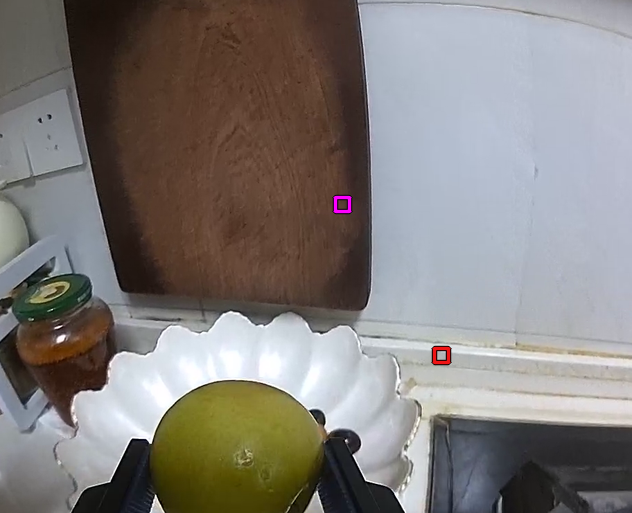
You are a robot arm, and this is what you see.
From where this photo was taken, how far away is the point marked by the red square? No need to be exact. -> Somewhere near 41 cm.
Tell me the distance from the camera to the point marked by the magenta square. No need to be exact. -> 35 cm, roughly.
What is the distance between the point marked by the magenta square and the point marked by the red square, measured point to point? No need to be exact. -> That's roughly 18 cm.
